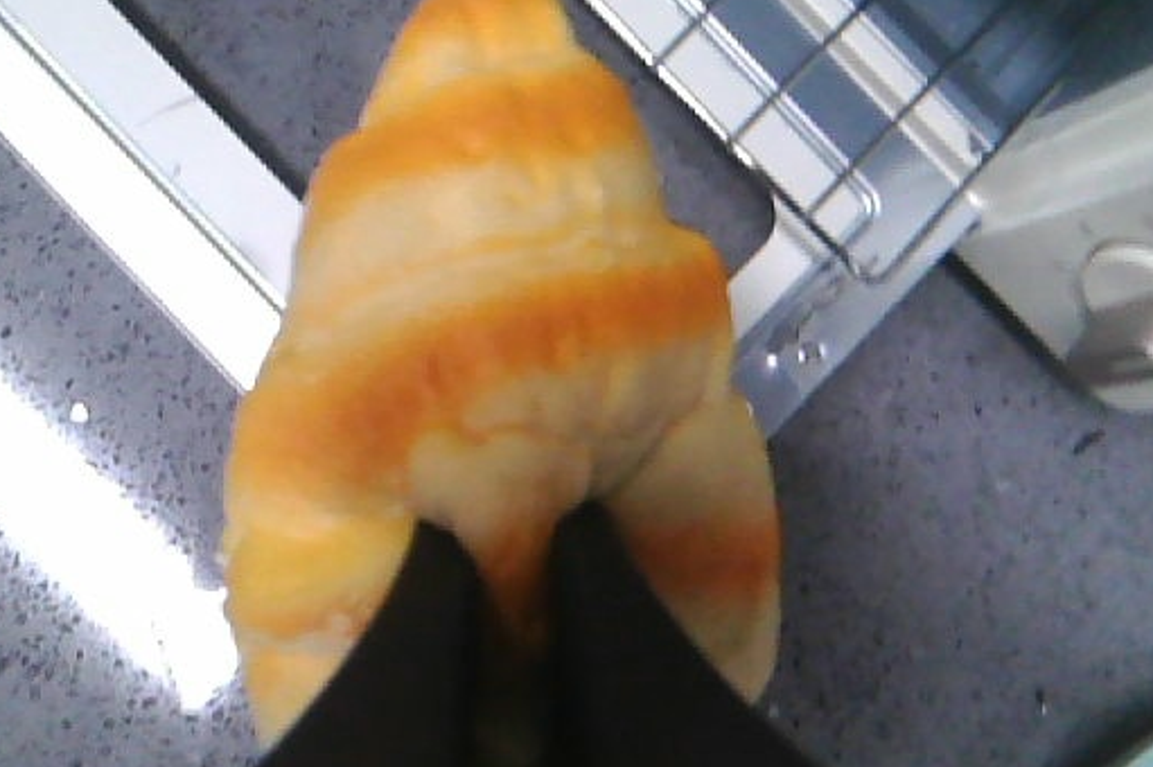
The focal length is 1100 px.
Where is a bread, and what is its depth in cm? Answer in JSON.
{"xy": [504, 348], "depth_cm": 11.2}
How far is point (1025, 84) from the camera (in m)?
0.288
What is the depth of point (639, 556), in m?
0.121
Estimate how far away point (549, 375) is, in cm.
11.4
